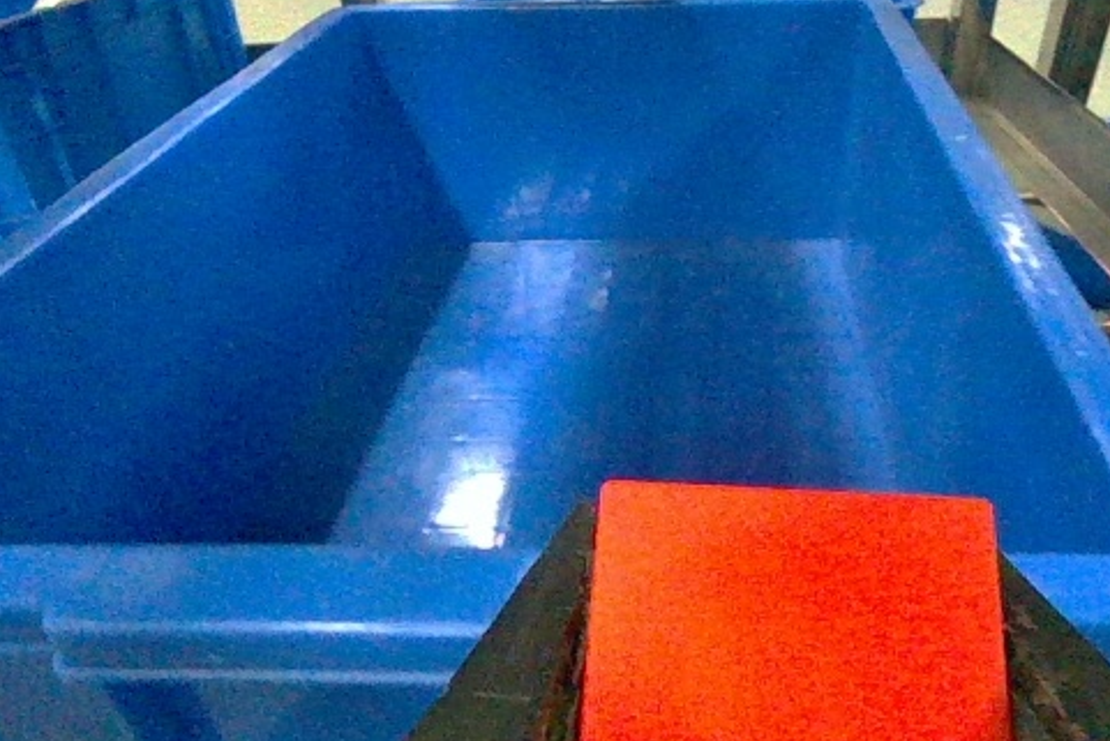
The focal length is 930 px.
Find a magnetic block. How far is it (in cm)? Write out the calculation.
Location: (788, 665)
Endpoints: (582, 671), (1007, 671)
Span in the image = 1007 - 582 = 425 px
Real span ≈ 3.5 cm
Depth = focal length * real span / span in the image = 930 * 3.5 / 425 = 7.7 cm
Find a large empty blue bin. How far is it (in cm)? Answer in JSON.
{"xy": [617, 347], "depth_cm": 56.2}
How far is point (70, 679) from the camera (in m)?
0.182
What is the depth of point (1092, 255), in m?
0.708
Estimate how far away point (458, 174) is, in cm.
64.9
